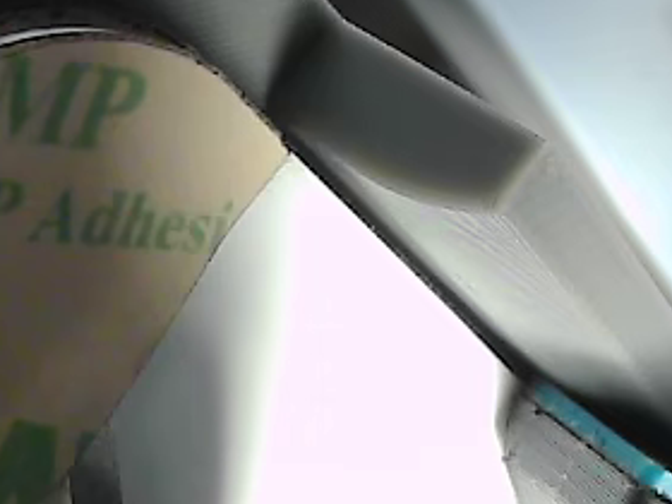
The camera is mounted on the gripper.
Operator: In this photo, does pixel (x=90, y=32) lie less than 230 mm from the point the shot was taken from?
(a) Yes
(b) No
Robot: (a) Yes
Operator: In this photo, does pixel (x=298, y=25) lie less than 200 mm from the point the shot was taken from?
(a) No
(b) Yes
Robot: (b) Yes
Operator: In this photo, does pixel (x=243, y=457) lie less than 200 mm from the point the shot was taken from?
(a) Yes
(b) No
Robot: (a) Yes
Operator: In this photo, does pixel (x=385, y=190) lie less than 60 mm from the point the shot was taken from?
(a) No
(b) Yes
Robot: (a) No
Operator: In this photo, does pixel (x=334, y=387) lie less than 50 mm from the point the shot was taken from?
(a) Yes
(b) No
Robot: (b) No
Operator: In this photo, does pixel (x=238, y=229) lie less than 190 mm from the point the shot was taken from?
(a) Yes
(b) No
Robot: (a) Yes
